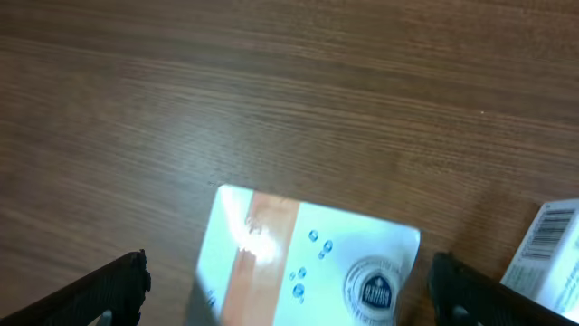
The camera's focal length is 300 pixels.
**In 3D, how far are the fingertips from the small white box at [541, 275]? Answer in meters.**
About 0.105 m straight-line.

